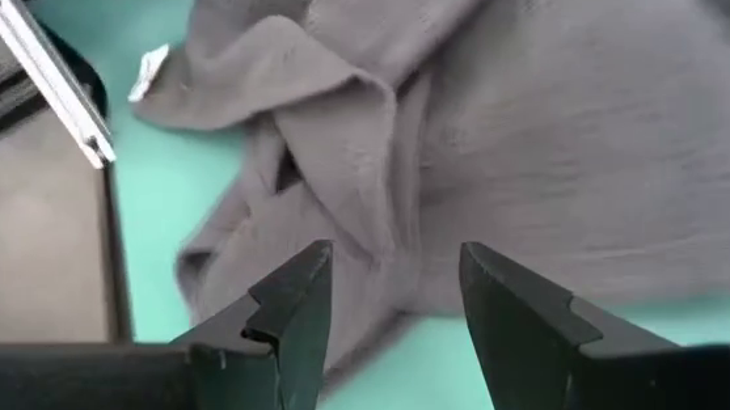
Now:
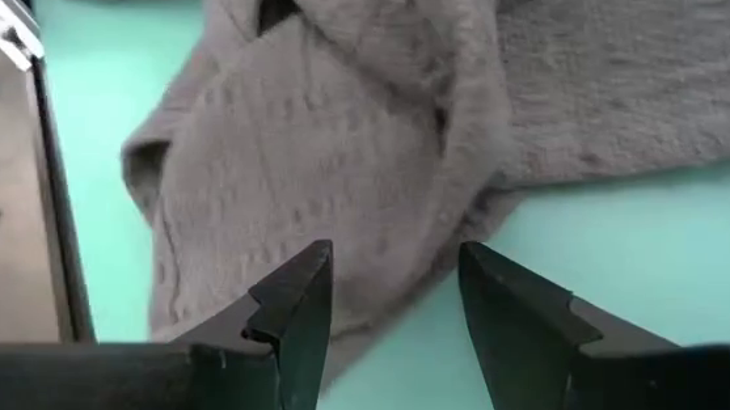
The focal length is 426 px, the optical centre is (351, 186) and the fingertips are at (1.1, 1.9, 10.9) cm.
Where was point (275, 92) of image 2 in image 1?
[285, 235]
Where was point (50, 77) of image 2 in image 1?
[119, 178]
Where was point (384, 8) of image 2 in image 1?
[352, 196]
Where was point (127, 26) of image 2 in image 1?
[182, 152]
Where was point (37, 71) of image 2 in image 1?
[107, 171]
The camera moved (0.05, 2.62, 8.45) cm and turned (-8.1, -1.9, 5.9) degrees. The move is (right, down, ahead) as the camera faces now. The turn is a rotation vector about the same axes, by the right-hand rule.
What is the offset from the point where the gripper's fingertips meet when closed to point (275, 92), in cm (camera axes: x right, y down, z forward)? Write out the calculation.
Match in image 1: (285, 235)
Lens distortion: small
Corrected for the turn = (285, 235) rotated by (8.1, 1.9, -5.9) degrees = (302, 180)
Shift in y = 180 - 92 = 88 px
Pixels from centre = 180 - 186 = -6 px
Depth = (focal length · move down - pixels from centre · move ahead) / shift = (426 · 2.62 - (-6) · 8.45) / 88 = (1116.12 - (-50.7)) / 88 = 1166.82 / 88 = 13.3 cm
Right of the camera = (x - centre x) · depth / focal length = (275 - 351) · 13.3 / 426 = -2.4 cm
Down from the camera = (y - centre y) · depth / focal length = (92 - 186) · 13.3 / 426 = -2.9 cm
From the fingertips = (right, down, depth) - fingertips = (-2.4, -2.9, 13.3) - (1.1, 1.9, 10.9) = (-3.5, -4.8, 2.4) cm
Between the fingers? no
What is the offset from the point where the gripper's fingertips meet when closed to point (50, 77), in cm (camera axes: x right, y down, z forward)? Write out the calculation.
Match in image 1: (119, 178)
Lens distortion: small
Corrected for the turn = (119, 178) rotated by (8.1, 1.9, -5.9) degrees = (132, 141)
Shift in x = 132 - 50 = 82 px
Pixels from centre = 132 - 351 = -219 px
Depth = (focal length · move right - pixels from centre · move ahead) / shift = (426 · 0.05 - (-219) · 8.45) / 82 = (21.3 - (-1850.55)) / 82 = 1871.85 / 82 = 22.8 cm
Right of the camera ≈ -16.4 cm
Down from the camera ≈ -5.9 cm
From the fingertips = (right, down, depth) - fingertips = (-16.4, -5.9, 22.8) - (1.1, 1.9, 10.9) = (-17.5, -7.8, 11.9) cm
Between the fingers? no
